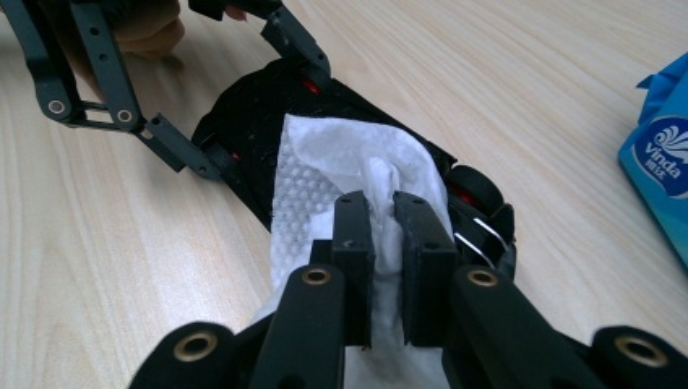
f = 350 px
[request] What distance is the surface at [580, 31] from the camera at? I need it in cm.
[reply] 23.6 centimetres
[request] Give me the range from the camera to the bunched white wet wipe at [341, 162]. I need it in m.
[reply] 0.120 metres
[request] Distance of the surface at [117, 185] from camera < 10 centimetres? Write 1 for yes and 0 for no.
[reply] 0
